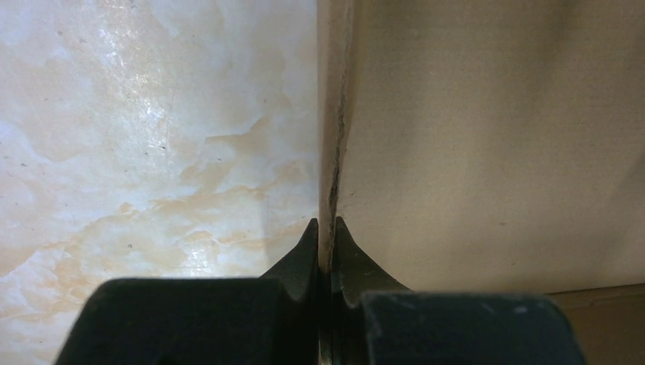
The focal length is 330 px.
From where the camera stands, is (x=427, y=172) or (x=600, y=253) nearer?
(x=427, y=172)

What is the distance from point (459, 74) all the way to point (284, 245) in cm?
11.9

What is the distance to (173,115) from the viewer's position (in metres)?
0.131

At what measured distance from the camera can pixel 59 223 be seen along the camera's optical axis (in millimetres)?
157

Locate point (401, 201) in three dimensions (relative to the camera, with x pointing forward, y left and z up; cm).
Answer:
(16.2, -3.6, -0.9)

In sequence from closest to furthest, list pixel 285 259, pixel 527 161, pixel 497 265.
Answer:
pixel 285 259 < pixel 527 161 < pixel 497 265

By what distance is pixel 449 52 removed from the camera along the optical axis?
0.405 ft

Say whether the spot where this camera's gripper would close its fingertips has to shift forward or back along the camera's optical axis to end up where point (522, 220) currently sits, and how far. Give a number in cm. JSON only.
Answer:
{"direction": "forward", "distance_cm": 2.7}

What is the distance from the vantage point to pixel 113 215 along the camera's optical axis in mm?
157

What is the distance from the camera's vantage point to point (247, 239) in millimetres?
173

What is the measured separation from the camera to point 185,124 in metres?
0.134

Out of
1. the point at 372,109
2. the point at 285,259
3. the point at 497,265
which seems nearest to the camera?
the point at 285,259

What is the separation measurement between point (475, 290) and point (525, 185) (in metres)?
0.080

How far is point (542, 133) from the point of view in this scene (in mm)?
146

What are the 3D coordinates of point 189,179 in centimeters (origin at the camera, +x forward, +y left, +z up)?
(14.9, 6.3, 0.2)

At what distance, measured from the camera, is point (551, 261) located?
7.73 inches

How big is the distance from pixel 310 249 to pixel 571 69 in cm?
12.5

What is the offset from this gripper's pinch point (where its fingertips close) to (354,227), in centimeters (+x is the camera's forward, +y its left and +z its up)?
(1.9, -1.3, -0.4)

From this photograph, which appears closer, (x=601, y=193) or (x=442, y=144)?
(x=442, y=144)

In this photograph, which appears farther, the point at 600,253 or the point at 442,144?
the point at 600,253

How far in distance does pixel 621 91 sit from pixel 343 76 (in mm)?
118

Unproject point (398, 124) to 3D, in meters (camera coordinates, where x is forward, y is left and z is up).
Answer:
(0.139, -0.030, 0.025)

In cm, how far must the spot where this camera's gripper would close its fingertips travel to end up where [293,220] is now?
2.6

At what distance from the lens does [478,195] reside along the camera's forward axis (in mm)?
164

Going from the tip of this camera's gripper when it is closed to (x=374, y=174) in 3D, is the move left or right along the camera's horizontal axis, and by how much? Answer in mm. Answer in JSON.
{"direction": "right", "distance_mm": 21}

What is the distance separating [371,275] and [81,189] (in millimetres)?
141

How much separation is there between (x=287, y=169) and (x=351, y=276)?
0.078m
